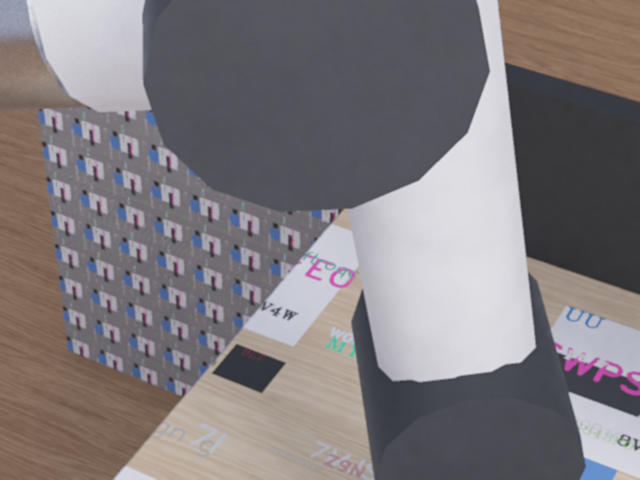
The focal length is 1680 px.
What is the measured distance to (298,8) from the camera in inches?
17.08

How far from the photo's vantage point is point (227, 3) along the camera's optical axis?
1.415 feet

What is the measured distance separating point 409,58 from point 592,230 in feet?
2.017

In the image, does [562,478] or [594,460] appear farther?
[594,460]

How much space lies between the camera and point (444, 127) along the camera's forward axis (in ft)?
1.518

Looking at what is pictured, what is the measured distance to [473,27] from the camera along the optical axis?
442 mm

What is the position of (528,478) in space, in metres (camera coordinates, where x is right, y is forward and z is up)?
(0.091, 0.735, -0.105)

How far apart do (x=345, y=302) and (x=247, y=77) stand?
608 mm

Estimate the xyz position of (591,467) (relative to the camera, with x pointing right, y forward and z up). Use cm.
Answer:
(15.3, 94.2, -12.8)

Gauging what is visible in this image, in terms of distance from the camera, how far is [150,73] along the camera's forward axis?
1.453 feet

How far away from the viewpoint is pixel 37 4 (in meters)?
0.485

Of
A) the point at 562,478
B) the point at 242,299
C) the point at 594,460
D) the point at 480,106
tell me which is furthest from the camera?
the point at 242,299

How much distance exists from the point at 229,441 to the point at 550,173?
0.260 metres

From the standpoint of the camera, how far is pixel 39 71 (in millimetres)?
499

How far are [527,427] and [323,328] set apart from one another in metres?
0.328

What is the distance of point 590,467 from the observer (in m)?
0.942

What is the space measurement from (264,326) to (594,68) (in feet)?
5.661

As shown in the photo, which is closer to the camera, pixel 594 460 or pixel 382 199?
pixel 382 199

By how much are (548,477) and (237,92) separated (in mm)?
343

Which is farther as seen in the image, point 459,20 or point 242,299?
point 242,299

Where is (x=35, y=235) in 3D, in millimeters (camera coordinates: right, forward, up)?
(-396, 2335, 6)

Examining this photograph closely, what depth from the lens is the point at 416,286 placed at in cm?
68.1

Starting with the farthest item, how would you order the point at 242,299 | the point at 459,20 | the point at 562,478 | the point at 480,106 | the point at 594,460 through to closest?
the point at 242,299 → the point at 594,460 → the point at 562,478 → the point at 480,106 → the point at 459,20
